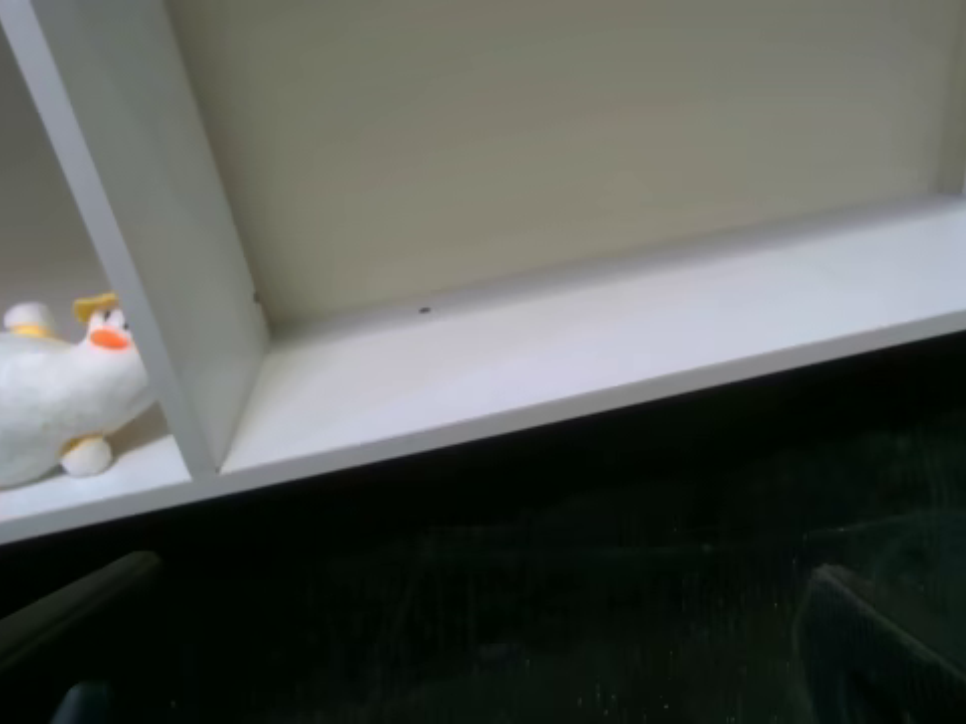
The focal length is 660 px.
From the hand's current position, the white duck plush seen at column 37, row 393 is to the left.
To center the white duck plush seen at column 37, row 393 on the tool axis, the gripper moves 22 cm left and 8 cm down.
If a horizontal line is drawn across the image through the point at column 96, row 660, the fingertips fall above it.
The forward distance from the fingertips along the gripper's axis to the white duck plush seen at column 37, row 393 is 19 cm.
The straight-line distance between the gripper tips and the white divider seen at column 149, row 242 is 25 cm.
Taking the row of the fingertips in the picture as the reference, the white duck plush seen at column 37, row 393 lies above it.
